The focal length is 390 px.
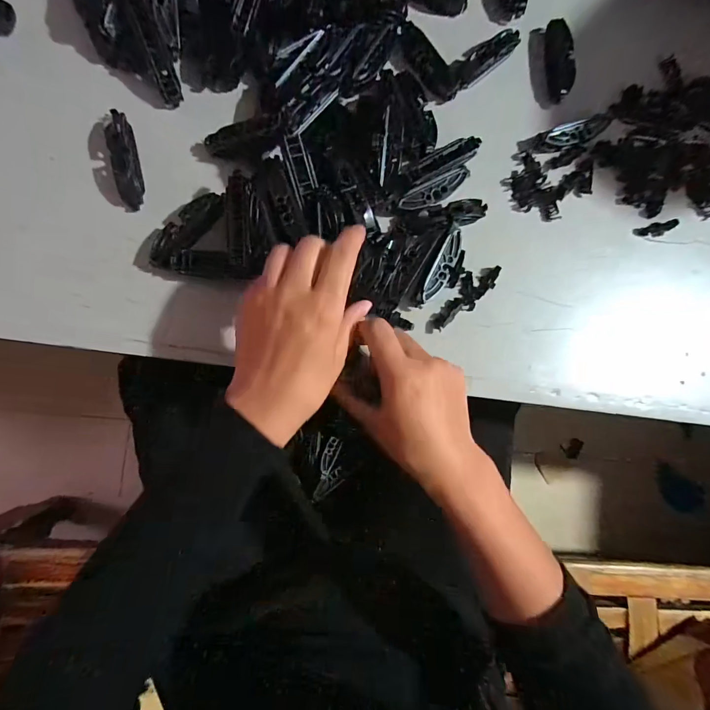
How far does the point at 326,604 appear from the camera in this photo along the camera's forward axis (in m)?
0.454

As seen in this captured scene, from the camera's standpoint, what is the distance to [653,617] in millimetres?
592

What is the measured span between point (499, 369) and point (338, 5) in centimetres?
35.1

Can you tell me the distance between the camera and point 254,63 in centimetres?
33.6

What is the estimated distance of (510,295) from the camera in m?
0.353

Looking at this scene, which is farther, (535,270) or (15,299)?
(15,299)

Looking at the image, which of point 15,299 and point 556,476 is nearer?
point 15,299

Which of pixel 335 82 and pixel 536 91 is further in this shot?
pixel 536 91

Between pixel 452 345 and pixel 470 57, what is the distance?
0.265 meters

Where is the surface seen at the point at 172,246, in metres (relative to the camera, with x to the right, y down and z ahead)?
(-0.145, -0.086, 0.306)

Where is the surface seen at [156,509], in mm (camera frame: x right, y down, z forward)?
(-225, 176, 434)

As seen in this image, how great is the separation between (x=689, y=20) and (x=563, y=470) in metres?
0.824

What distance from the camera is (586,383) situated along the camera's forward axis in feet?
1.186

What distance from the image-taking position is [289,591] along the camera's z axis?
457 millimetres

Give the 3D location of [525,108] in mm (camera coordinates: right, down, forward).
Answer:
(163, -235, 372)

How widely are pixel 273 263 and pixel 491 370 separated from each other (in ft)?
0.700

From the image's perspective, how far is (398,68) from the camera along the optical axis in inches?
13.79

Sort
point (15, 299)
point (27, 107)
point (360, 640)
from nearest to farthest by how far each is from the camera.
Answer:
1. point (360, 640)
2. point (27, 107)
3. point (15, 299)

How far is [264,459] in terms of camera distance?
1.644 ft

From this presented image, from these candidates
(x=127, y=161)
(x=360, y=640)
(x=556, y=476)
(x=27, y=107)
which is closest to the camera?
(x=127, y=161)

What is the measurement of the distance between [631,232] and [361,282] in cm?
27.2

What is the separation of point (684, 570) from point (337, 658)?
0.575m

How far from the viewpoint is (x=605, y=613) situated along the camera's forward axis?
0.596 metres
